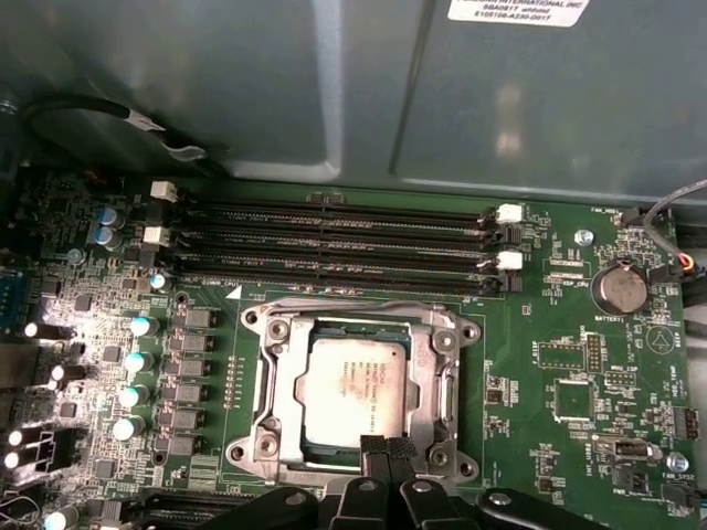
the cpu near column 357, row 387 to the spot at column 653, row 109 straight line = 13.9 cm
direct distance the spot at column 228, row 449–the spot at column 547, row 267 = 15.8 cm
the spot at column 146, row 399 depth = 18.0 cm
est. distance the spot at column 357, row 331 to the spot at column 230, row 124 = 9.7 cm
